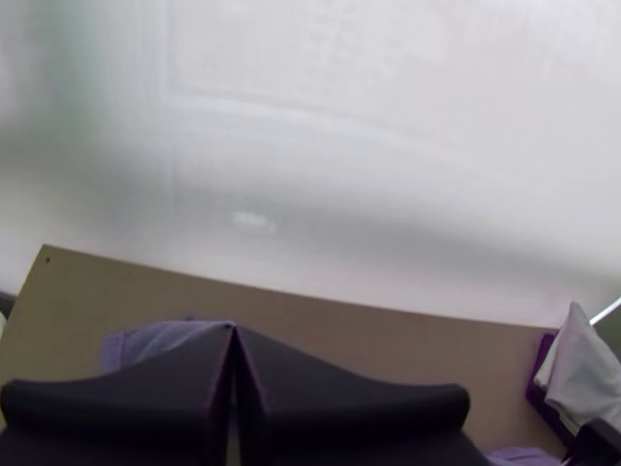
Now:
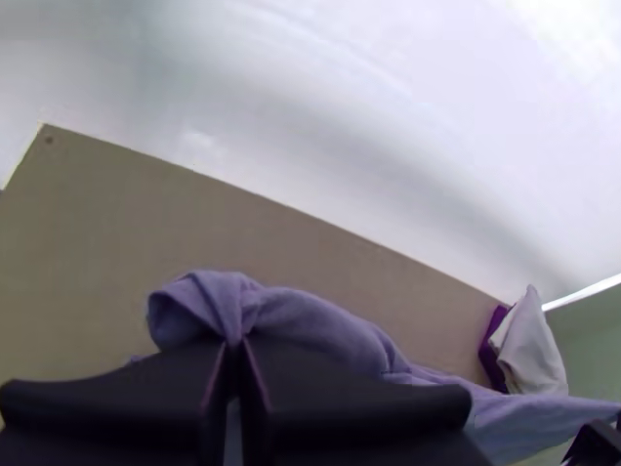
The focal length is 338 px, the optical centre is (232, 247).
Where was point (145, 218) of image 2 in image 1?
[134, 324]
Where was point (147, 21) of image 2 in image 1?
[94, 144]
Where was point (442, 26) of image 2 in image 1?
[362, 58]
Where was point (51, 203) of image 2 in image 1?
[51, 317]
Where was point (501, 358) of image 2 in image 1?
[549, 396]
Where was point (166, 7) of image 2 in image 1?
[103, 128]
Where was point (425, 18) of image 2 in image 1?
[339, 57]
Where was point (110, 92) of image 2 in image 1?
[90, 210]
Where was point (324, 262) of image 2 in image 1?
[323, 341]
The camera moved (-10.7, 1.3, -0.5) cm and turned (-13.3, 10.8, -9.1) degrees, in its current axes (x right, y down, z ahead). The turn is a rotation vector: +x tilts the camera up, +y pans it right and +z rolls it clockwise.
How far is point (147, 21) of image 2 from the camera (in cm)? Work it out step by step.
Same point in image 1: (94, 144)
Lens distortion: too large to triangulate
Depth ≈ 29.3 cm
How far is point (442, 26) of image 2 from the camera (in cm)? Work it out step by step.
Same point in image 1: (362, 58)
Lens distortion: too large to triangulate
Depth ≈ 22.8 cm
